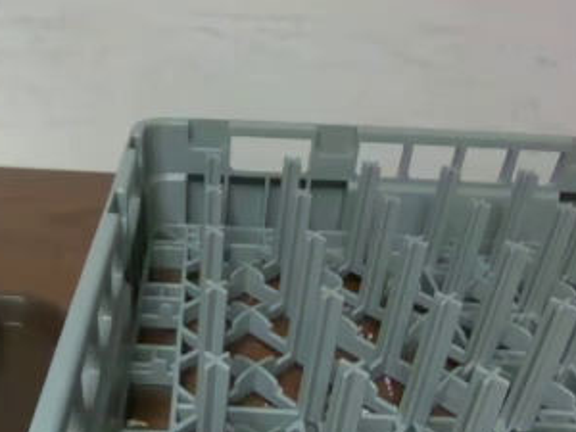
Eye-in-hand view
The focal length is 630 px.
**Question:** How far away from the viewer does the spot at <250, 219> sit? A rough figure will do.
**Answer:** It's 0.46 m away.

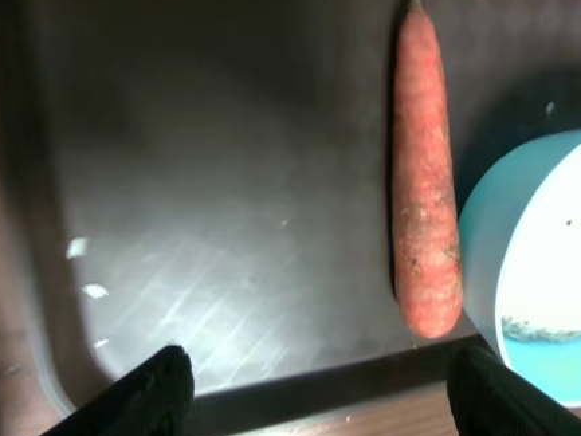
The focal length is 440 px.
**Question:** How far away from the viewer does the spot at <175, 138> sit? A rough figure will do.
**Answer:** It's 0.15 m away.

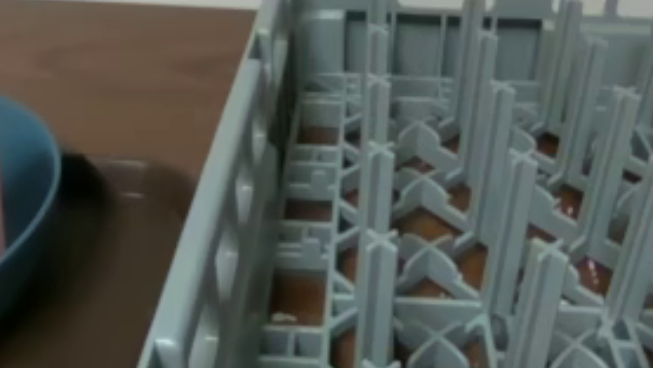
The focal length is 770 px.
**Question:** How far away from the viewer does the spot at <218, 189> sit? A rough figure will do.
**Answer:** It's 0.25 m away.

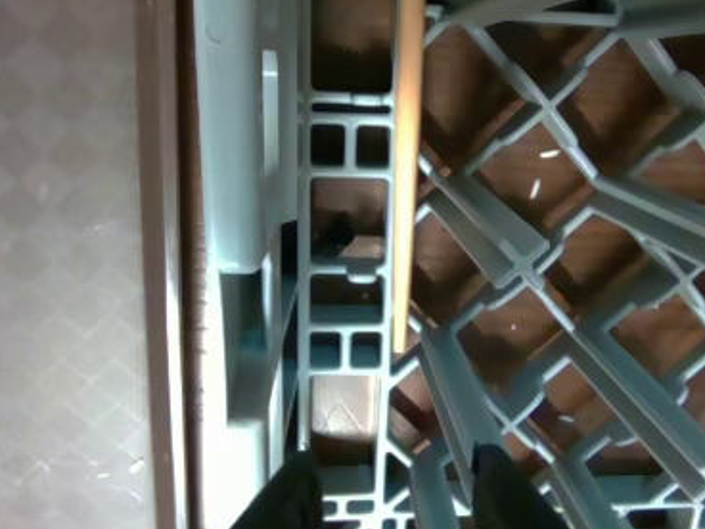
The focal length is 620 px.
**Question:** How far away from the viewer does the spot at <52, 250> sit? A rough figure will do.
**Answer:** It's 0.21 m away.

